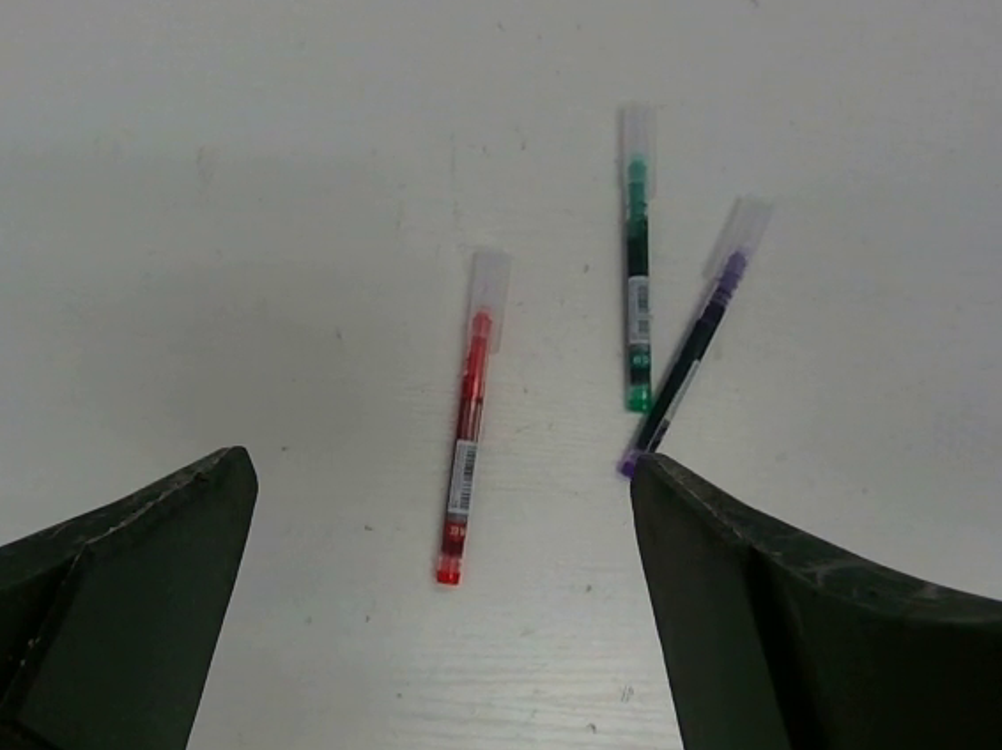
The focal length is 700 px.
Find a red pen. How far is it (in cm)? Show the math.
Location: (491, 266)
Edge pixels: (453, 585), (493, 249)
Size in the image = sqrt((493 - 453)^2 + (585 - 249)^2) = 338 px
Physical size: about 14.4 cm
Distance = focal length * physical size / size in the image = 700 * 14.4 / 338 = 29.8 cm
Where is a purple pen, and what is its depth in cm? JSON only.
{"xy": [747, 221], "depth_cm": 31.9}
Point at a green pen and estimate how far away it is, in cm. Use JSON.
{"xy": [638, 117], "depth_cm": 32.2}
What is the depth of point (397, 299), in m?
0.299
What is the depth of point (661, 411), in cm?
29.6
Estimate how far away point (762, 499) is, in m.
0.301
